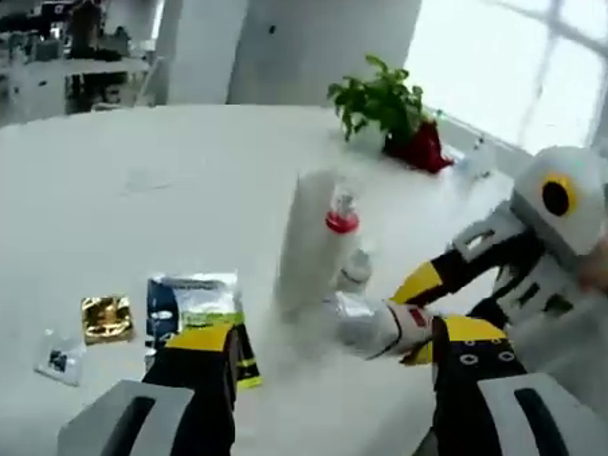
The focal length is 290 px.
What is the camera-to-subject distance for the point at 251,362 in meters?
0.28

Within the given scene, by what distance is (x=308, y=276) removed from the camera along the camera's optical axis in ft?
1.05

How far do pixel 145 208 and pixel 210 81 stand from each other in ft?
9.14

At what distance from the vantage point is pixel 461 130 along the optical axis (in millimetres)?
2040

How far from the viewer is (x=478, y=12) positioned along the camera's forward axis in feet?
5.03

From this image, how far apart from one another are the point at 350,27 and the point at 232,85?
1.98 m

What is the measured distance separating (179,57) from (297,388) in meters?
2.94

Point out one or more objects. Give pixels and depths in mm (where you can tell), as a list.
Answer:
- white table (66, 203)
- gold sachet (106, 317): 261 mm
- green sachet (195, 305): 318 mm
- red-collared pump bottle (340, 234): 308 mm
- white tube (305, 230): 270 mm

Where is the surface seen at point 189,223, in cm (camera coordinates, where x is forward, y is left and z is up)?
(44.5, 18.9, 0.4)

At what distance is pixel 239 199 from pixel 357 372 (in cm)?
38.0

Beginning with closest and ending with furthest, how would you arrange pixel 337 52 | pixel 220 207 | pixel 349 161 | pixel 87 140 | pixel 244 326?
pixel 244 326 → pixel 220 207 → pixel 87 140 → pixel 349 161 → pixel 337 52

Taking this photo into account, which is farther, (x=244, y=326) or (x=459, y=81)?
(x=459, y=81)

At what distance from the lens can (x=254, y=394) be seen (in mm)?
249

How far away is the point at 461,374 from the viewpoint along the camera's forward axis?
6.9cm

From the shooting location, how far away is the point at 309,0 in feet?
8.14

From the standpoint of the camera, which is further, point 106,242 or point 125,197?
point 125,197

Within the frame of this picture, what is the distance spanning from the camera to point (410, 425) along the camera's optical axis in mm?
240

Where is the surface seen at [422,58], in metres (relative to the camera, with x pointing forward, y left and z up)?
(2.043, -1.042, 1.491)
